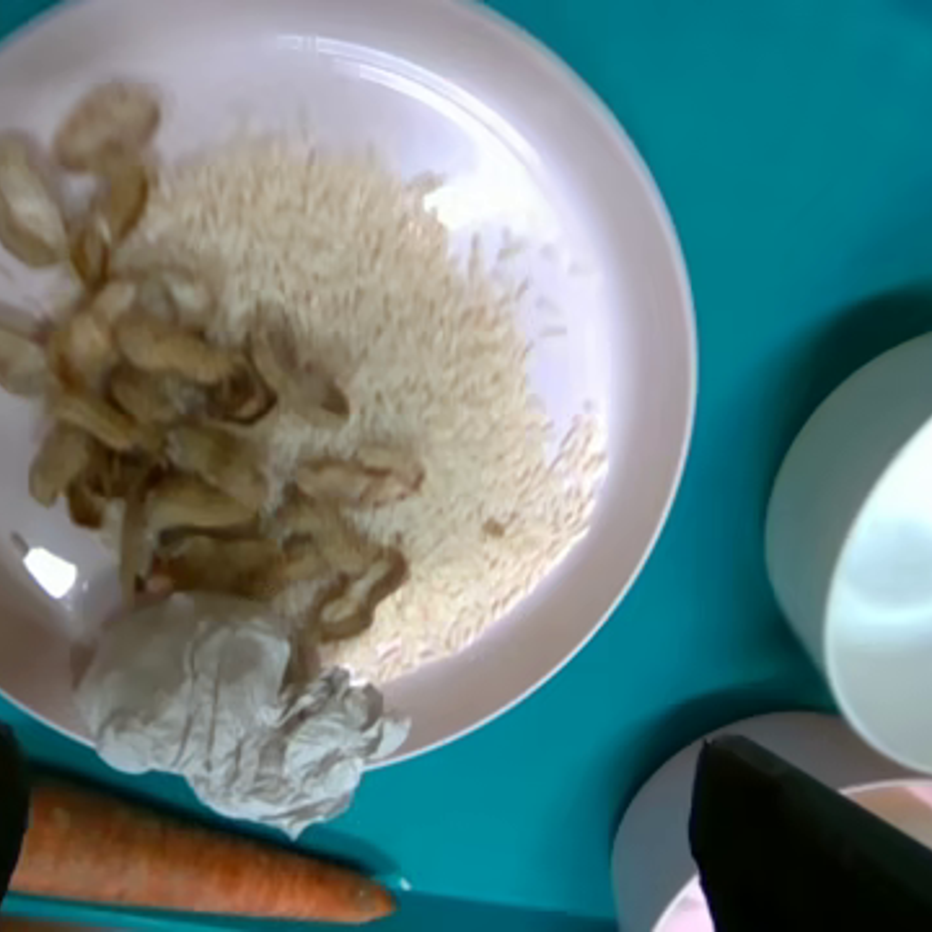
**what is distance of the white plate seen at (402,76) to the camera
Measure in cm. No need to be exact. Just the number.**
18

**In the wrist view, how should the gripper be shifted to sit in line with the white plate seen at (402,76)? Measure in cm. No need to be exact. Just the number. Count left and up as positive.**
[-1, 7]

